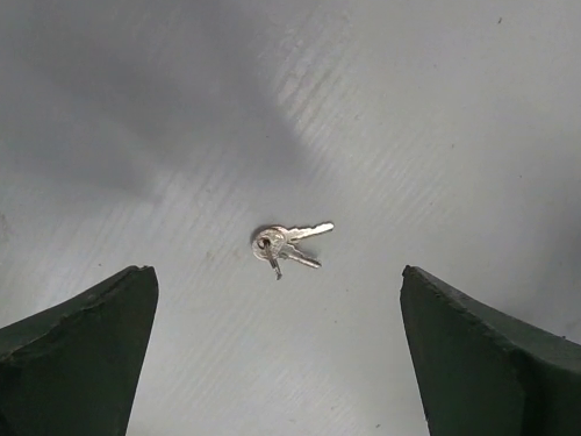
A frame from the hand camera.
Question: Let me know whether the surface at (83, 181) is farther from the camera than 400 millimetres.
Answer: no

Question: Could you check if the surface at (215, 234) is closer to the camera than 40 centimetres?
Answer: yes

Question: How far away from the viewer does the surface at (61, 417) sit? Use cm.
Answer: roughly 8.5 centimetres

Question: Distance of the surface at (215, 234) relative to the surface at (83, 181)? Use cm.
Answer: roughly 5.6 centimetres

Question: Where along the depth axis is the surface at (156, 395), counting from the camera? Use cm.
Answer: roughly 22.7 centimetres

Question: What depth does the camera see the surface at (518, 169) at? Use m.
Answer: roughly 0.222 metres

